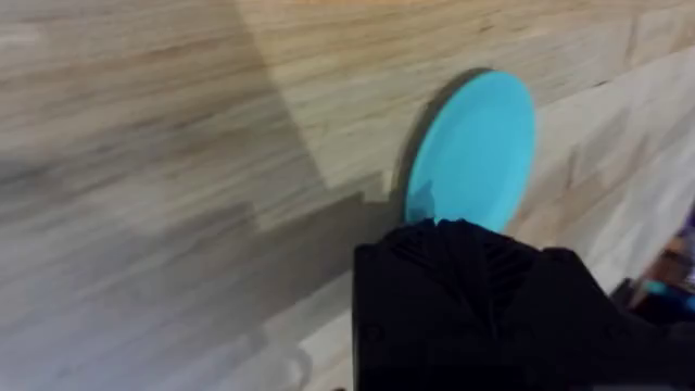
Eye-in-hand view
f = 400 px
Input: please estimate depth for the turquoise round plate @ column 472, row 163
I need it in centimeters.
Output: About 22.3 centimetres.
